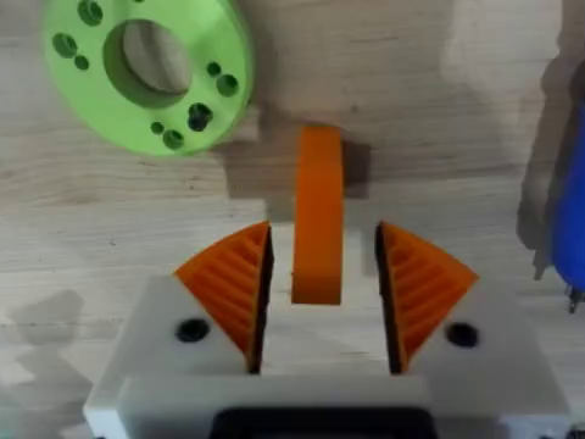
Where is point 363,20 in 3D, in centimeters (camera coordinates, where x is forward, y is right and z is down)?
(19.7, 3.2, -8.9)

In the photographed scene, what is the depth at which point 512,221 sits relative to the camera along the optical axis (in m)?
0.250

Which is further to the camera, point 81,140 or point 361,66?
point 81,140

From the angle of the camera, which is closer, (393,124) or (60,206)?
(393,124)

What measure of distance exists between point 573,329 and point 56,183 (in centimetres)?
33.7

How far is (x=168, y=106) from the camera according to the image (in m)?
0.206

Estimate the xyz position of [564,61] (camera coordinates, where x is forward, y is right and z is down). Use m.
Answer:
(0.200, 0.127, -0.074)

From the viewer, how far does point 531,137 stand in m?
0.222

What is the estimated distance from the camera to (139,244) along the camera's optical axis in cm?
27.5

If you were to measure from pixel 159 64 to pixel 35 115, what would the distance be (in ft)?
0.240

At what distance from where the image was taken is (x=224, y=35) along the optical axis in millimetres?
185

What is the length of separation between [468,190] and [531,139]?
0.041 meters

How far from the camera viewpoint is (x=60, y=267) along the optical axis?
28.9 centimetres

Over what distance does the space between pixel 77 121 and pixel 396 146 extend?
0.539 feet

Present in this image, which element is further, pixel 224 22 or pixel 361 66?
pixel 361 66

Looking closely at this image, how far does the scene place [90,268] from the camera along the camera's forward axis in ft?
0.943

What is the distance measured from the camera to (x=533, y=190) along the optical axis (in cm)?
23.8
